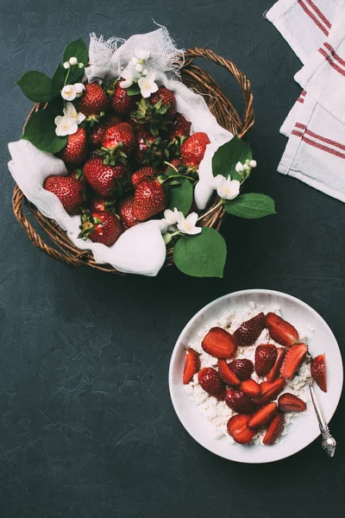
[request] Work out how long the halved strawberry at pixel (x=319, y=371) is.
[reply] 1.4 inches
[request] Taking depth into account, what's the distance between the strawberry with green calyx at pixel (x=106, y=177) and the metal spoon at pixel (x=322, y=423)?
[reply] 12.2 inches
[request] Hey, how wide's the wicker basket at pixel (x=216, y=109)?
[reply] 9.7 inches
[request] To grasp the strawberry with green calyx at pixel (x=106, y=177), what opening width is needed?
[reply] 1.7 inches
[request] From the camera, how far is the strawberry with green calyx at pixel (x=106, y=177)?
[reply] 35.1 inches
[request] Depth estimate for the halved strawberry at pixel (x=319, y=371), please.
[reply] 37.2 inches
